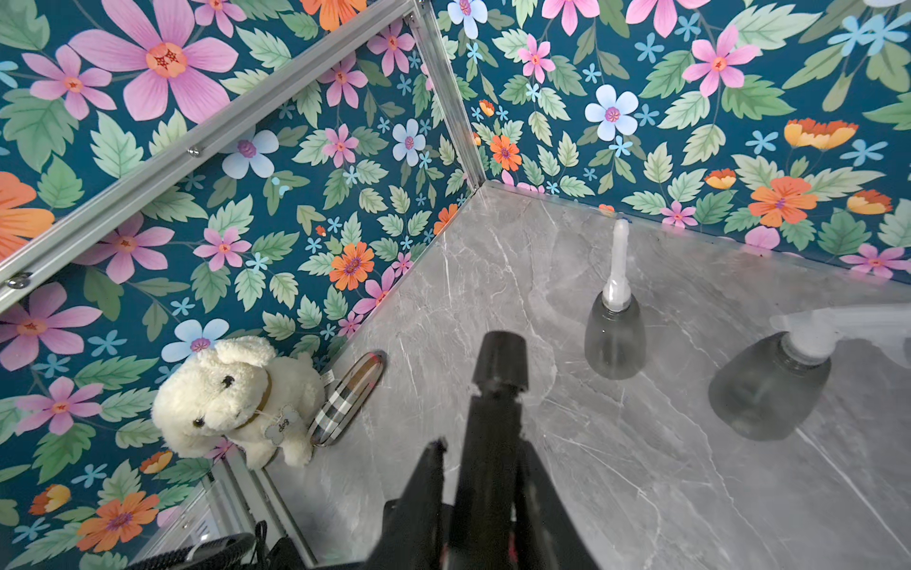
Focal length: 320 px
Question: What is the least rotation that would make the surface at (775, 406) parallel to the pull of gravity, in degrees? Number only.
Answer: 7

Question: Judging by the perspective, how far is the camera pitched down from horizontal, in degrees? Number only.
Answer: 48

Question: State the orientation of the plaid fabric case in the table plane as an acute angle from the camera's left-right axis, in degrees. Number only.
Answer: 53

